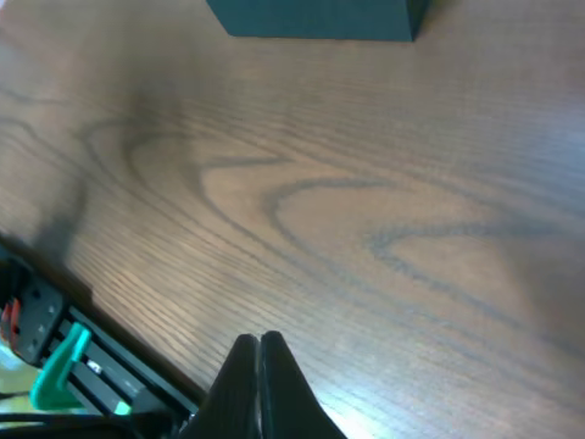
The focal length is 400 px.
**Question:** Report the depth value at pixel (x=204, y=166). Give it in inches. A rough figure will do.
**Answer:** 15

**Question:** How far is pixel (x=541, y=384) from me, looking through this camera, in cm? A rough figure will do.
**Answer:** 23

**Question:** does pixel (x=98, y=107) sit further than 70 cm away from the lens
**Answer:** No

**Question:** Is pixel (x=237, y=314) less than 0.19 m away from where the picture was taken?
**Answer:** No

